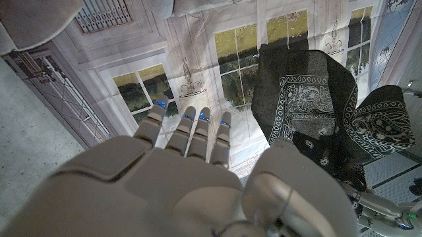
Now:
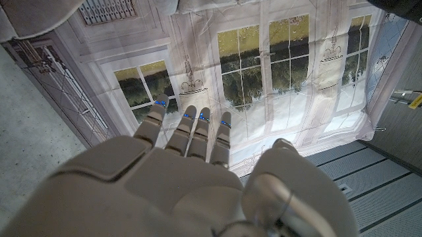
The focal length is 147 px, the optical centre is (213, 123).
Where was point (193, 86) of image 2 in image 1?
[192, 88]
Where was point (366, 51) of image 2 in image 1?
[368, 44]
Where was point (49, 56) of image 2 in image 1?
[48, 66]
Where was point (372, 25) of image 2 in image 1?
[374, 16]
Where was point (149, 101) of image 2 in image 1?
[149, 105]
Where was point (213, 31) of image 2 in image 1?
[210, 32]
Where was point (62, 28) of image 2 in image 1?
[60, 38]
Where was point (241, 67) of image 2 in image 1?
[240, 66]
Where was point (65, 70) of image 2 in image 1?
[65, 78]
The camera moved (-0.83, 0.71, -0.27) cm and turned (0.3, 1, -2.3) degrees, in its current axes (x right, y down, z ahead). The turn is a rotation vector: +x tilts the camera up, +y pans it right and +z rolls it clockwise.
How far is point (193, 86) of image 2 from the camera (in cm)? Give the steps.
In image 1: (192, 88)
Lens distortion: small
Corrected for the turn = (192, 88) rotated by (-0.3, -1, 2.3) degrees = (191, 88)
Disparity in x = 191 - 193 = -2 px, too small to triangulate
Depth by eye ≈ 54.4 cm
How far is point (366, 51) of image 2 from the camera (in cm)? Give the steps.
In image 1: (368, 44)
Lens distortion: small, but non-square pixels can throw off triangulation
Depth by eye ≈ 65.5 cm
